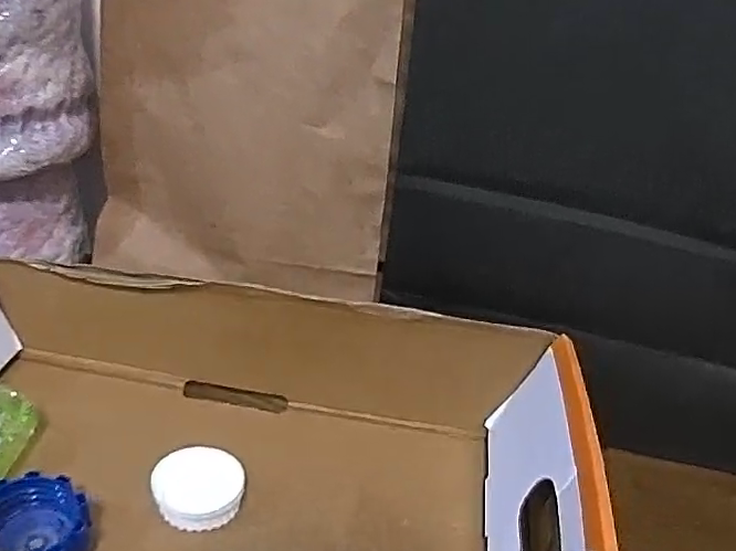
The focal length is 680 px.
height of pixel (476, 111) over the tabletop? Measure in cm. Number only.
16.6

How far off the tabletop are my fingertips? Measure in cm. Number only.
12.3

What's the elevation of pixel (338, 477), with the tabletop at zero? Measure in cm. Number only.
0.0

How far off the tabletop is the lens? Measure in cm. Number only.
22.4

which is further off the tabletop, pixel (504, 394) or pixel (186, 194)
pixel (186, 194)

